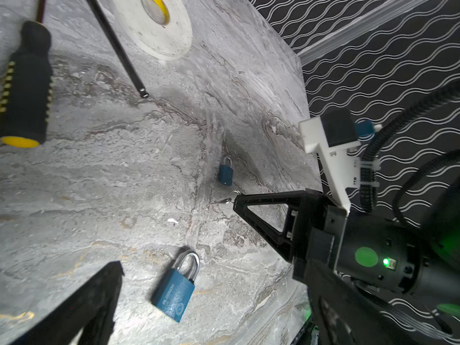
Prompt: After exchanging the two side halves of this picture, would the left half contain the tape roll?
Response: No.

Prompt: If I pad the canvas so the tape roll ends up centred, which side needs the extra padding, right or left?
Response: Left.

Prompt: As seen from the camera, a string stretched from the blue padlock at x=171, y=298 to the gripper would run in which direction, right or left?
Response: Right.

